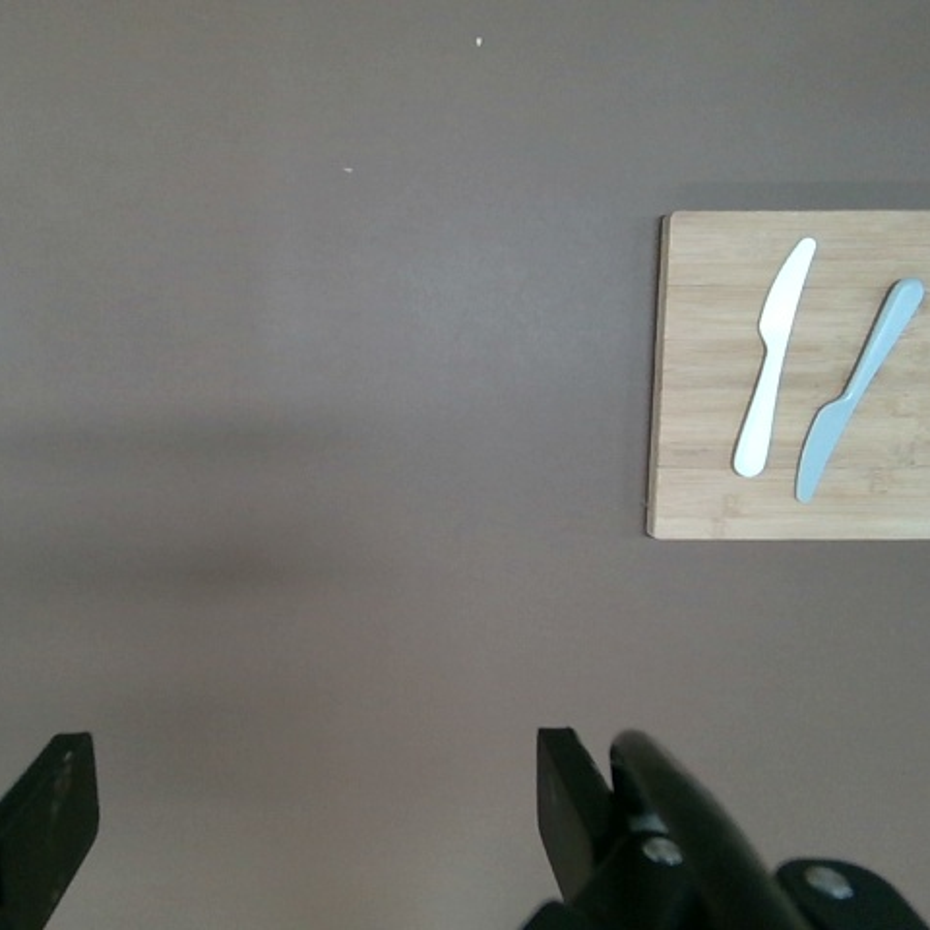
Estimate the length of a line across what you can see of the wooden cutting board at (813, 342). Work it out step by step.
True span: about 23.8 cm
Opposite edges: (813, 212), (813, 537)
Span in the image = 537 - 212 = 325 px
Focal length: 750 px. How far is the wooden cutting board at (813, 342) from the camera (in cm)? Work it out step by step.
Distance = focal length * true span / span in the image = 750 * 23.8 / 325 = 54.9 cm
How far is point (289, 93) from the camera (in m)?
0.531
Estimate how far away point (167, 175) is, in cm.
53.9
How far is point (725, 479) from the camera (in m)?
0.555
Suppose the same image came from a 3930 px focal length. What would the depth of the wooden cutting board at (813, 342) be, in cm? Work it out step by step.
Distance = focal length * true span / span in the image = 3930 * 23.8 / 325 = 287.8 cm
